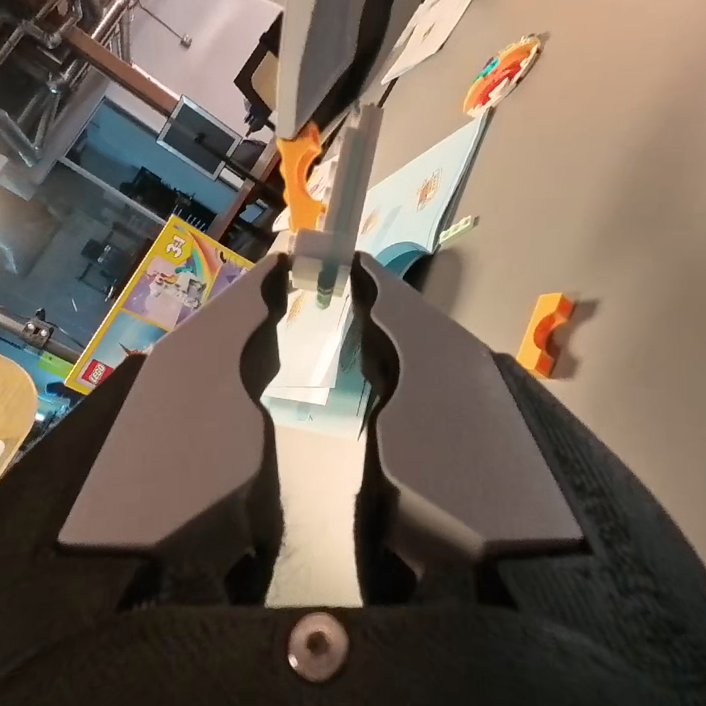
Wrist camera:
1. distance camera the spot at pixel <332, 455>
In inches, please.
11.2 in or so.
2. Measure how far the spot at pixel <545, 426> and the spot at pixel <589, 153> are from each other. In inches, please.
Straight line: 7.7 in.
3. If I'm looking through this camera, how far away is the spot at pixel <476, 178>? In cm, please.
30.8 cm.
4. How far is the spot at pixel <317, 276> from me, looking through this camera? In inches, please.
Depth: 5.2 in.
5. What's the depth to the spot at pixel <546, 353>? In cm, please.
Maybe 18.6 cm.
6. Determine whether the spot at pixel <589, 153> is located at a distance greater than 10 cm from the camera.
yes
